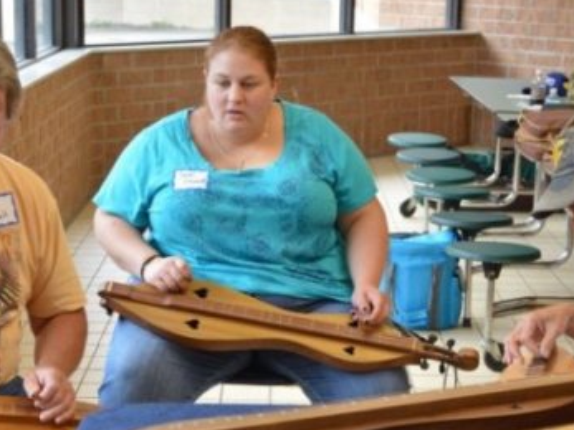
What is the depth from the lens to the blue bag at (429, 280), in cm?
482.8
